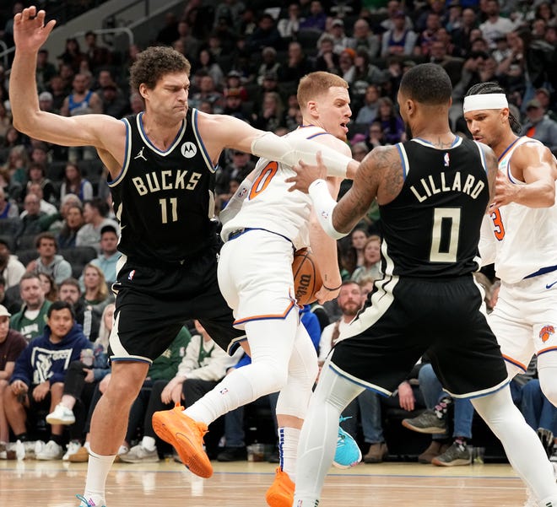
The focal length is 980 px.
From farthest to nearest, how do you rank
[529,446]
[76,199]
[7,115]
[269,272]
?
1. [7,115]
2. [76,199]
3. [269,272]
4. [529,446]

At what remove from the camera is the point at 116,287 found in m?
5.79

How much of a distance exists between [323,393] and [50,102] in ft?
52.7

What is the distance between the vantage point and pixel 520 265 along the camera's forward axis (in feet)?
19.6

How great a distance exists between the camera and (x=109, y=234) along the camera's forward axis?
13023 mm

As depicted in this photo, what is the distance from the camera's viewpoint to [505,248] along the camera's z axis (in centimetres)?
606

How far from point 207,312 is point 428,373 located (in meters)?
4.15

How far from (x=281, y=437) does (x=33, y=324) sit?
6828 millimetres

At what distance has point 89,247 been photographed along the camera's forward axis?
14.0 m

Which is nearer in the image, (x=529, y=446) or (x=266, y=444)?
(x=529, y=446)

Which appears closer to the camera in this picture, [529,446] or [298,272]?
[529,446]

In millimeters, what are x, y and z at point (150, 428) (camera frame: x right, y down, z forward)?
(-1294, 1777, 9922)

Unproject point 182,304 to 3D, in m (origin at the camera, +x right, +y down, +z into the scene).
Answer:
(-0.55, 0.29, 5.62)

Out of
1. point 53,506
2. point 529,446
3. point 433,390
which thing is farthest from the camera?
point 433,390

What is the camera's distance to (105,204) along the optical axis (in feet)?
47.0

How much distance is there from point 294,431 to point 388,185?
5.91ft

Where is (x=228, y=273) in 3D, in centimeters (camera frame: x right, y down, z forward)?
(-27, 11, 534)

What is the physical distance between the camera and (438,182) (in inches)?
172

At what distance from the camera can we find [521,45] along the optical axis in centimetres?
1473

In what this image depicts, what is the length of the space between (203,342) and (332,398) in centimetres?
584

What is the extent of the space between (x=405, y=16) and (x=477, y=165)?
1334 cm

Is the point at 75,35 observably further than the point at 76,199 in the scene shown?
Yes

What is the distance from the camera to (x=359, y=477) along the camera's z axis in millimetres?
8211
